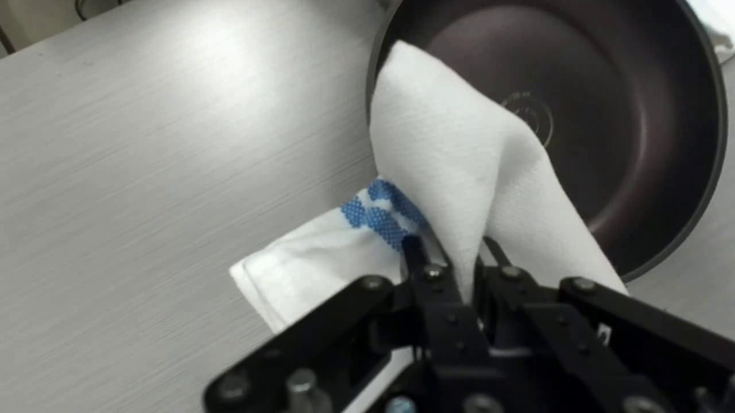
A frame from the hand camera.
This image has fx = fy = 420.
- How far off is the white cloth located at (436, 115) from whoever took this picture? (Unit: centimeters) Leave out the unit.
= 14.2
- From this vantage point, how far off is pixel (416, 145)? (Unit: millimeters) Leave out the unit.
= 144
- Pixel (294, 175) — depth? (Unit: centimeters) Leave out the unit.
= 37.1
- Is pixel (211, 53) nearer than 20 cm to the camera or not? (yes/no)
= no
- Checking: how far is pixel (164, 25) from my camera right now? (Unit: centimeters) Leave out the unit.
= 36.4
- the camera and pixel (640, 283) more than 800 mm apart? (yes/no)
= no
